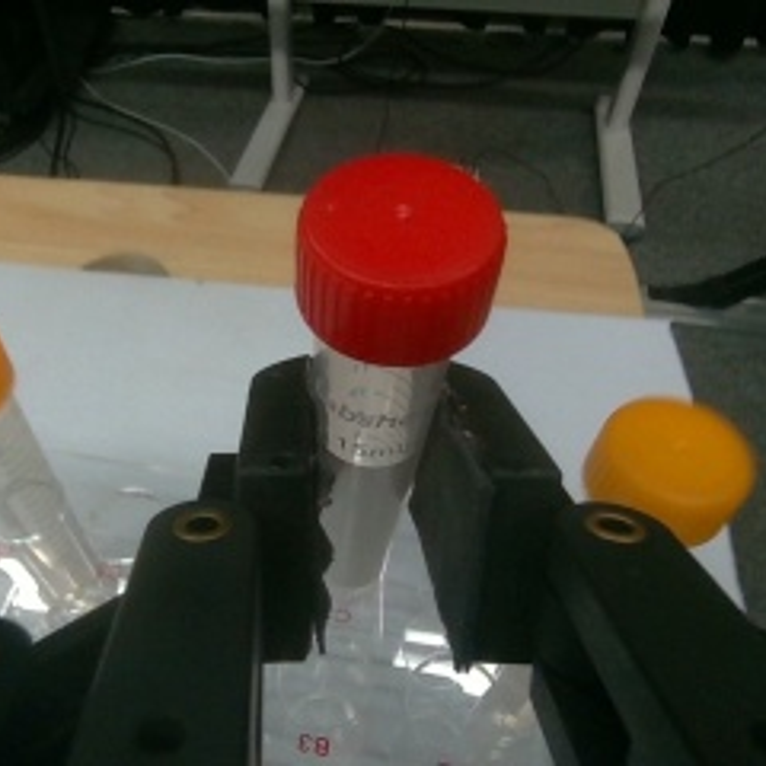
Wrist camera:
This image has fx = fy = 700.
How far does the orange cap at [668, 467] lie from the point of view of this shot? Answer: 9.7 cm
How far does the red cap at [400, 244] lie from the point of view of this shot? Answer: 6.4 cm
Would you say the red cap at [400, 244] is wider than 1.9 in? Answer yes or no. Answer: no
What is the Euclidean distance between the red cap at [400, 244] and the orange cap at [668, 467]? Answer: 5.9 cm
